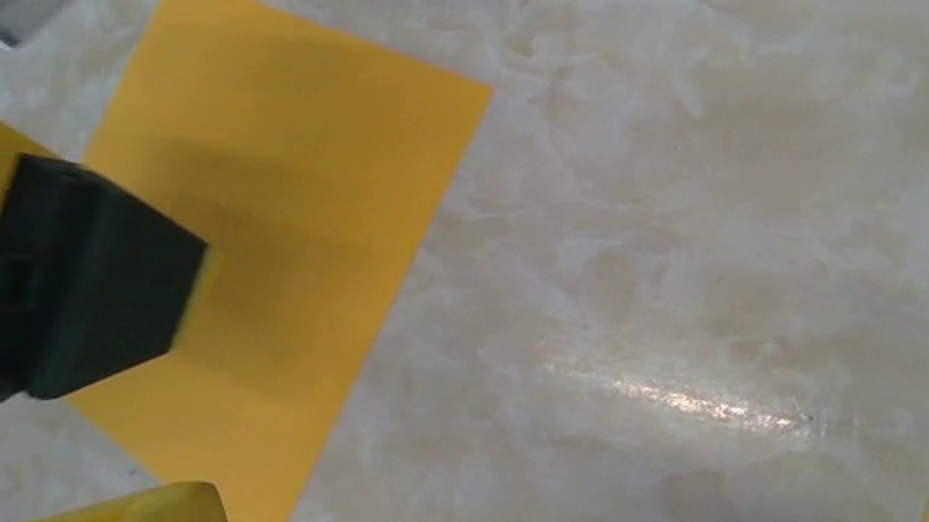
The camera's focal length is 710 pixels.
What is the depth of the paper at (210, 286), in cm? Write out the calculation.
True span ≈ 19.5 cm
Endpoints: (132, 452), (333, 30)
Span in pixels = √((333 − 132)² + (452 − 30)²) = 467 px
Distance from the camera = focal length × true span ÷ span in pixels = 710 × 19.5 ÷ 467 = 29.6 cm
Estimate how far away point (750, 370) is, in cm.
21.3
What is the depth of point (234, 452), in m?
0.272
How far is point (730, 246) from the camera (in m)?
0.222
